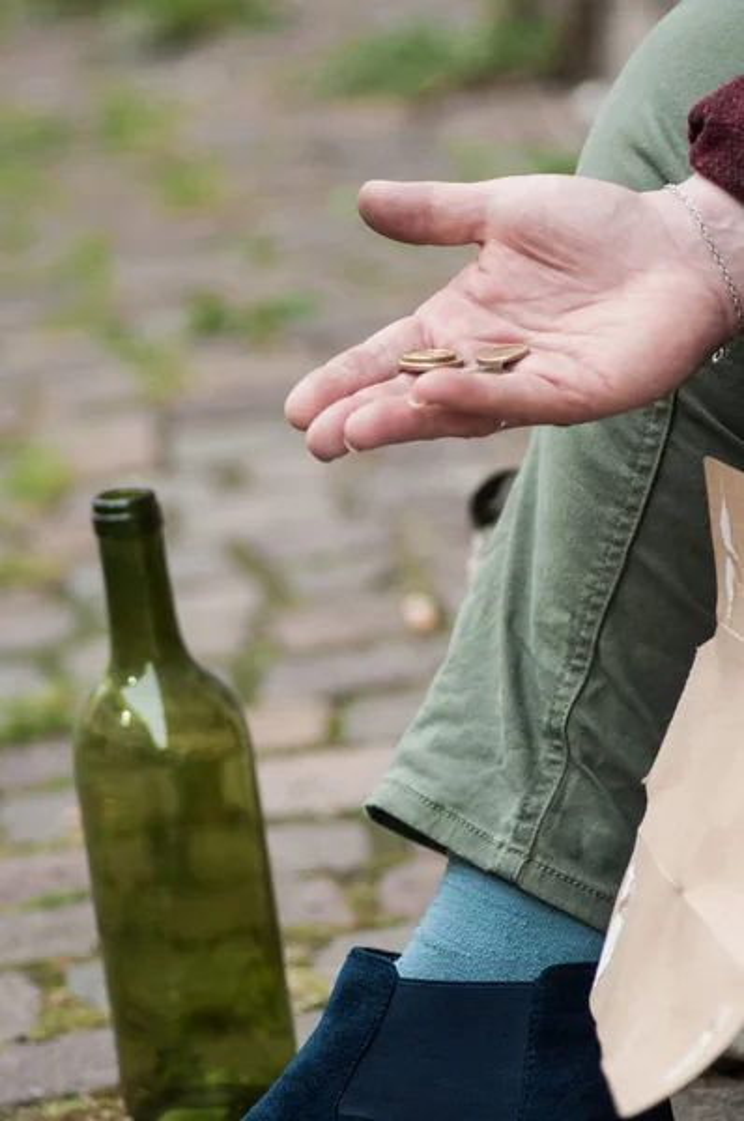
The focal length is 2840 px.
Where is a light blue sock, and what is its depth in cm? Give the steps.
Position in the image: (492, 933)
Edges: (417, 931), (602, 936)
Apparent size = √((602 − 417)² + (936 − 931)²) = 185 px
Actual size ≈ 8.5 cm
Depth = focal length × actual size ÷ apparent size = 2840 × 8.5 ÷ 185 = 130.5 cm
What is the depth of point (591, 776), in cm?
130.9
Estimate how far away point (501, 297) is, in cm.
126.2
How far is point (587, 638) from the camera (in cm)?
131.2
